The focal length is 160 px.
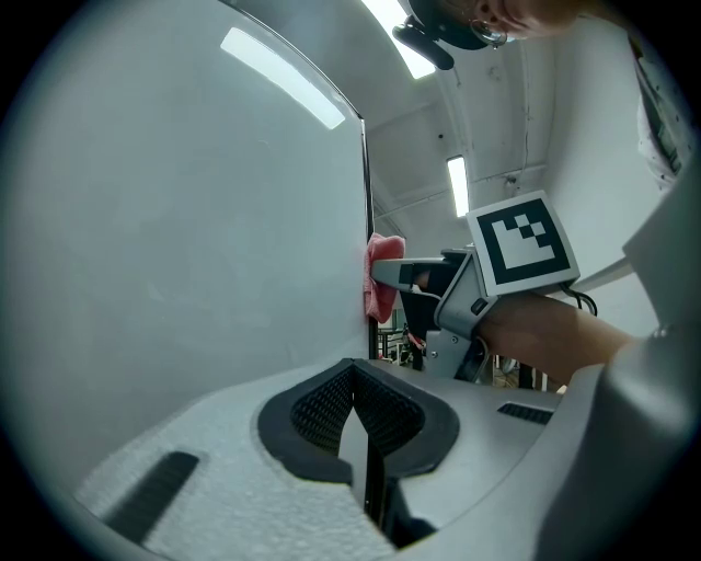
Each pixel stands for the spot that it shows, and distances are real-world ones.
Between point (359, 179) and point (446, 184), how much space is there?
2.91 m

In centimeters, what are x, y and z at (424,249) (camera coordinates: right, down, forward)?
(170.9, -67.1, 360.8)

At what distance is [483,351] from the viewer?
10.6cm

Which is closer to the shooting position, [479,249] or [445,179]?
[479,249]

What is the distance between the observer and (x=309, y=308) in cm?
14.5

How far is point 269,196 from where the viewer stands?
127mm

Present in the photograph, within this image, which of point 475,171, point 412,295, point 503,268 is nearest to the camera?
point 503,268

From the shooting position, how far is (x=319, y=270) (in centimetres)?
16.1

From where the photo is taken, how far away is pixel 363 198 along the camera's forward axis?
0.837ft

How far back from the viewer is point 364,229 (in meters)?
0.24

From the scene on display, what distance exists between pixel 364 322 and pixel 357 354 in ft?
0.13

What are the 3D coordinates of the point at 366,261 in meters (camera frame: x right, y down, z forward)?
(0.021, -0.023, 0.218)

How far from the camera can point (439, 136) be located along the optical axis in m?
1.55

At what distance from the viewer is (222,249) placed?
9.3 centimetres

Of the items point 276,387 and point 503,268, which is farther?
point 276,387

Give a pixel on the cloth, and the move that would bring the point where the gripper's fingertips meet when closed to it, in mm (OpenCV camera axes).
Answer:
(386, 248), offset (36, -91, 91)

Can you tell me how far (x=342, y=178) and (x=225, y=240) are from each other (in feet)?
0.62

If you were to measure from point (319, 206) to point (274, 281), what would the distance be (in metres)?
0.10
